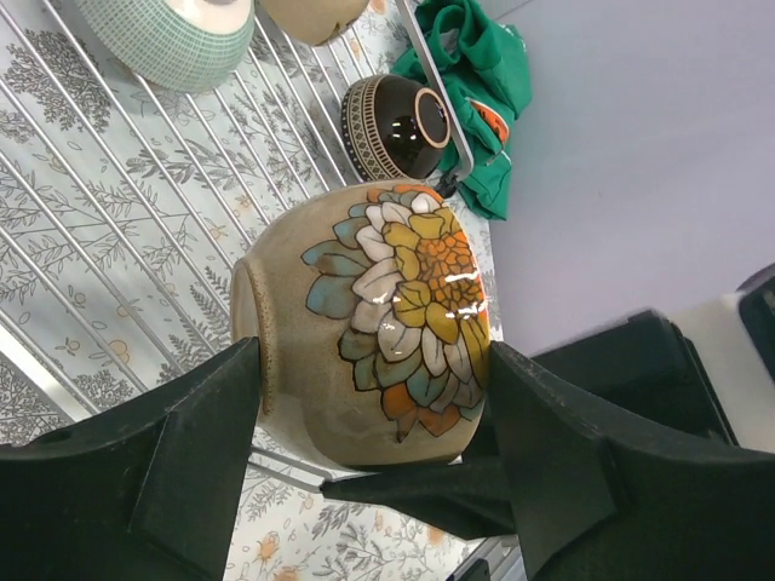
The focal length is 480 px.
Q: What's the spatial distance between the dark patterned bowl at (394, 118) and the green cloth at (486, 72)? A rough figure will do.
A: Around 0.21 m.
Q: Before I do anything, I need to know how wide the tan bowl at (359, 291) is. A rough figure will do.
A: Around 0.07 m.
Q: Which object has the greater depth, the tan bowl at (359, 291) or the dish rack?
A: The dish rack.
